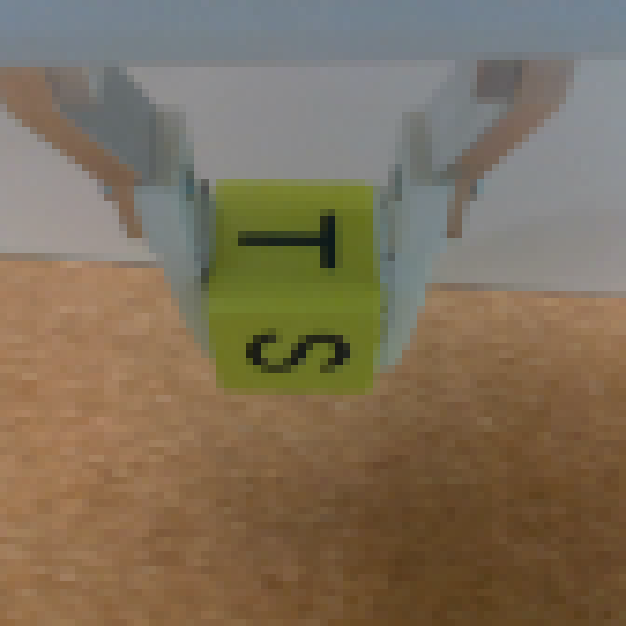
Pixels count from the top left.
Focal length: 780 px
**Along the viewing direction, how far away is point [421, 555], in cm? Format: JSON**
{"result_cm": 32.5}

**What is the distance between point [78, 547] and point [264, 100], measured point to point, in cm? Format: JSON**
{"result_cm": 19.4}

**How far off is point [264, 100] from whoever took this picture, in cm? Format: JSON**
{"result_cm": 32.3}

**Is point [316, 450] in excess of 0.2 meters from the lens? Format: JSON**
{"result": true}

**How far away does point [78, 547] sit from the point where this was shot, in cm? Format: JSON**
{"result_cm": 31.0}

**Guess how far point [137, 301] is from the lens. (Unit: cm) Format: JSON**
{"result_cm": 36.4}

